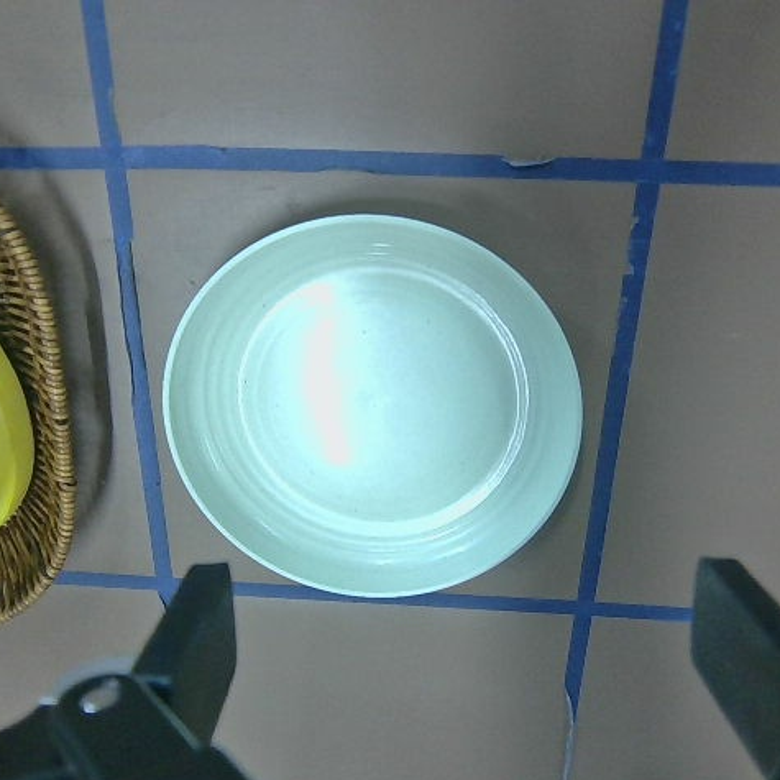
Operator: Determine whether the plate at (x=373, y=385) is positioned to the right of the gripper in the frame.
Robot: Nope
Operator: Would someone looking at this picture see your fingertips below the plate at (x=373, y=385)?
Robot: Yep
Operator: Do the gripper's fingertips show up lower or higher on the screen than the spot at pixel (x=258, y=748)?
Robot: Higher
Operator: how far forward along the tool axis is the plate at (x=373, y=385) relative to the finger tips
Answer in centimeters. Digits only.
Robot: 21.7
